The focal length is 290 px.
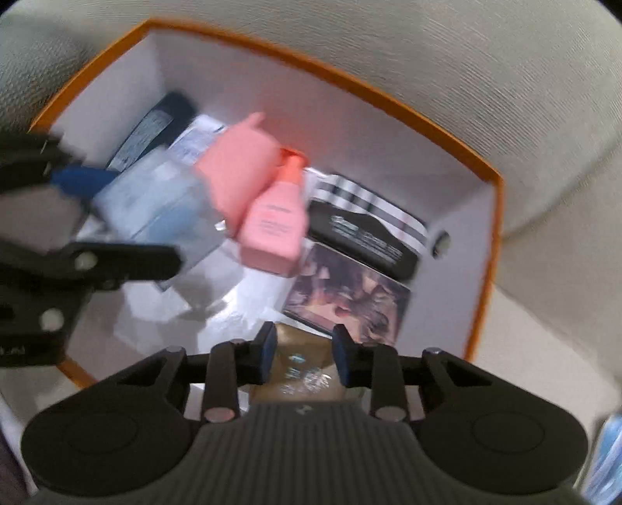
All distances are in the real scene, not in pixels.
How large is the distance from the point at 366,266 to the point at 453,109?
5.30 inches

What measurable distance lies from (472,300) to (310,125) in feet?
0.536

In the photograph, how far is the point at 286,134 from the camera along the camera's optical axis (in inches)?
8.75

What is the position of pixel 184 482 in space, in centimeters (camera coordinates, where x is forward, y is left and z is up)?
(3.5, 2.1, -3.4)

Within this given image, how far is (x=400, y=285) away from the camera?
225mm

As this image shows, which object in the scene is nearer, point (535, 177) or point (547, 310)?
point (535, 177)

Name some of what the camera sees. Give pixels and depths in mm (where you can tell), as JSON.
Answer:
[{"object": "pink pump bottle", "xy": [276, 222], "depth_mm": 194}, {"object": "flat brown packet", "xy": [307, 375]}]

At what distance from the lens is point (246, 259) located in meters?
0.212

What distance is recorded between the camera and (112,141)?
0.624ft

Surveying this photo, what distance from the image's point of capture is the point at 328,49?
0.154 meters

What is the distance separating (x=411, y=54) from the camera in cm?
13.9

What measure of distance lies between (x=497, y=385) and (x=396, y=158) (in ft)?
0.564

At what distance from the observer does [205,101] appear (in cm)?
21.9

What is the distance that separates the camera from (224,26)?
0.157 m

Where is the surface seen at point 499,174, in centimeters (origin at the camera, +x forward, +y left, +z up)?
(15.9, -12.2, 6.3)

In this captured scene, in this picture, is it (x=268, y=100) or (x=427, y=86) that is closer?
(x=427, y=86)

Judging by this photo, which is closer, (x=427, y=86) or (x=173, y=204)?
(x=173, y=204)

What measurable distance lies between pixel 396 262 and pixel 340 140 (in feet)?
0.340
